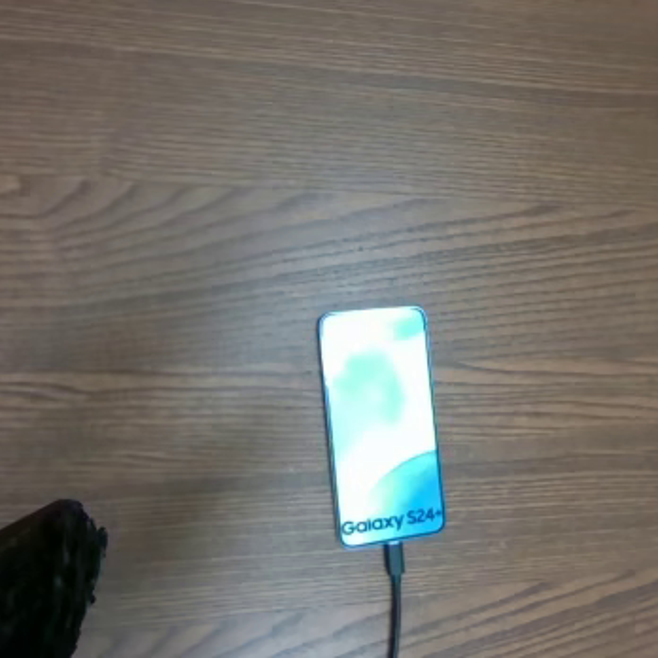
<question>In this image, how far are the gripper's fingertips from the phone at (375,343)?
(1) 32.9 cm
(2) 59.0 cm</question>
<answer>(1)</answer>
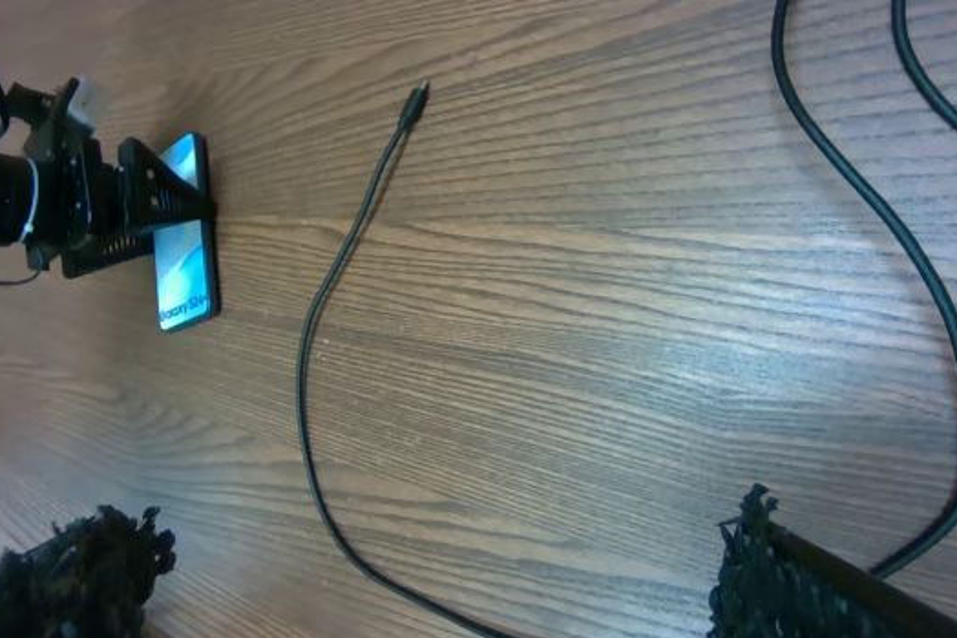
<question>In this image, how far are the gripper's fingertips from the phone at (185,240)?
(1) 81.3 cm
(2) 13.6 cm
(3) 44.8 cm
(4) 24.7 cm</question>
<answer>(3)</answer>
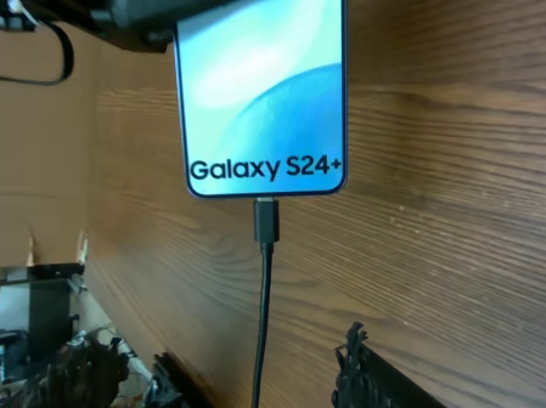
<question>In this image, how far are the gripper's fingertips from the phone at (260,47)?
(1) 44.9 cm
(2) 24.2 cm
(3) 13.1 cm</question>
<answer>(3)</answer>
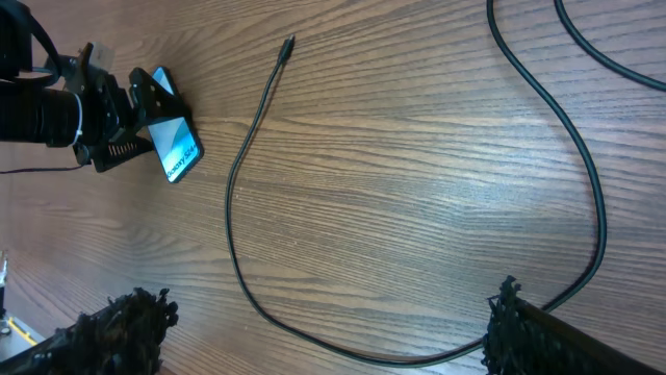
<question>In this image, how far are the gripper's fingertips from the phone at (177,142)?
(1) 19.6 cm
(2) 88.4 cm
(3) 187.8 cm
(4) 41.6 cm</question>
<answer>(4)</answer>
